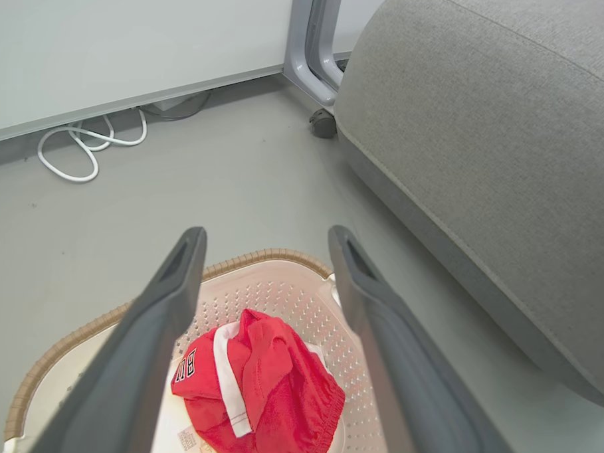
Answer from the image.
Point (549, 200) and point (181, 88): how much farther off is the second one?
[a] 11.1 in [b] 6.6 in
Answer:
a
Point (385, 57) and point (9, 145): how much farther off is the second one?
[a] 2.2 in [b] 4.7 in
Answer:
b
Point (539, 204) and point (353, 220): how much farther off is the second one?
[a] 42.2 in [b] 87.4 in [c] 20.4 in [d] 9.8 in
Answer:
d
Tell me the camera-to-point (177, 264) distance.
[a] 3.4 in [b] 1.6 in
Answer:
a
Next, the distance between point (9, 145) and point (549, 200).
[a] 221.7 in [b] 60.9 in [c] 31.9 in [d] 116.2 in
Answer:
c
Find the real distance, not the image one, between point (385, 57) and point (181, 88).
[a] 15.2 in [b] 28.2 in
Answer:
a
